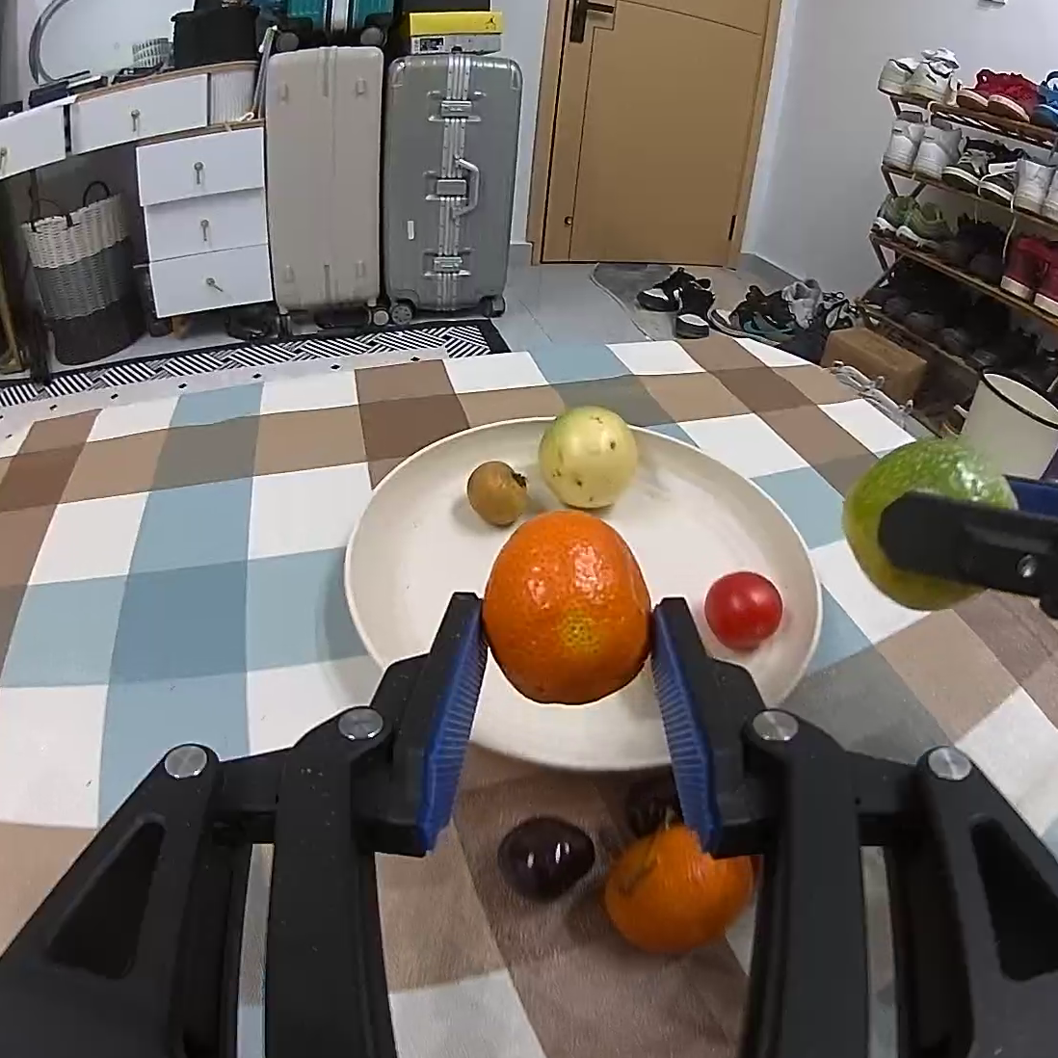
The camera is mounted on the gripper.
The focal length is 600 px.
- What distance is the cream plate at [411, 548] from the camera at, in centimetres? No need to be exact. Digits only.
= 33
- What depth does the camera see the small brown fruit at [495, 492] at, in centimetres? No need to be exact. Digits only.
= 35
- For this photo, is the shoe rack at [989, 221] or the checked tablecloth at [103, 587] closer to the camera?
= checked tablecloth
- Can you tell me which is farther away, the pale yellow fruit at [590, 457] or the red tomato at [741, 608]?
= pale yellow fruit
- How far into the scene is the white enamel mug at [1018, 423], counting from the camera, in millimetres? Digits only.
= 1217
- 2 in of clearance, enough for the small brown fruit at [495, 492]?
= Yes.
